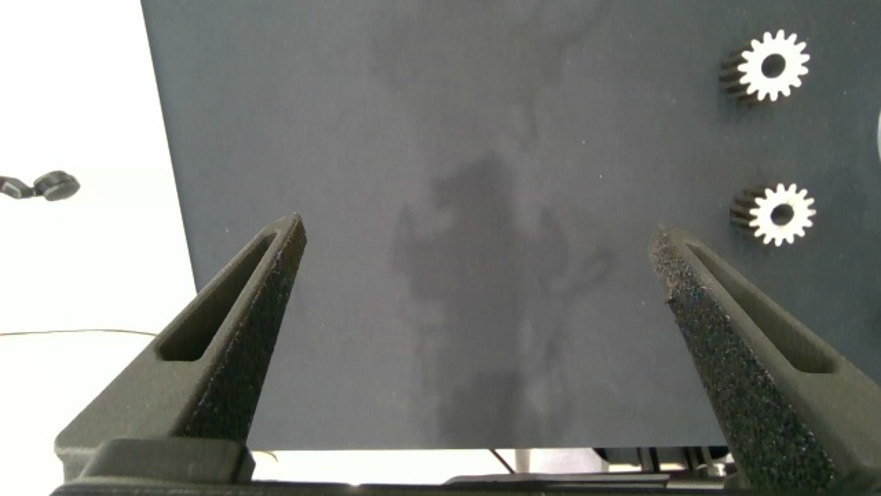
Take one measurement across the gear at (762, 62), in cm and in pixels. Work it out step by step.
Actual size ≈ 4.0 cm
Opposite edges: (750, 45), (786, 96)
Size in the image = √((786 - 750)² + (96 - 45)²) = 62 px
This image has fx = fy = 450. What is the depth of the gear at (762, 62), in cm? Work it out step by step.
Depth = focal length × actual size / size in the image = 450 × 4.0 / 62 = 29.0 cm
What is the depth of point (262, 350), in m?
0.095
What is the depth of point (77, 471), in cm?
6.2
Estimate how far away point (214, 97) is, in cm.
34.5
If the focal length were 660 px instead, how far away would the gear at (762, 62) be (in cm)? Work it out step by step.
Depth = focal length × actual size / size in the image = 660 × 4.0 / 62 = 42.6 cm
